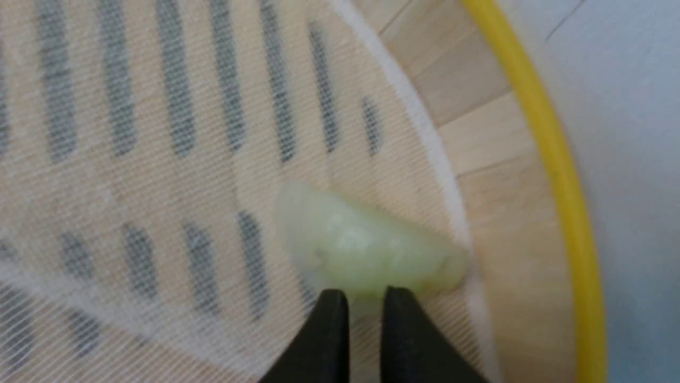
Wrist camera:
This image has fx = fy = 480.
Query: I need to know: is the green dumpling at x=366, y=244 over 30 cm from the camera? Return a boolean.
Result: False
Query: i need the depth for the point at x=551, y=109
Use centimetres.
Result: 12.7 cm
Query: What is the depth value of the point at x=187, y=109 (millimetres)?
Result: 124 mm
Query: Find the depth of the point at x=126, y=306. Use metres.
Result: 0.111 m
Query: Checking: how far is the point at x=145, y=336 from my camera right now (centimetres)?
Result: 11.1 cm
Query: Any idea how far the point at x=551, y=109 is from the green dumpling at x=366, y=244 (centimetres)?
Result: 6.0 cm
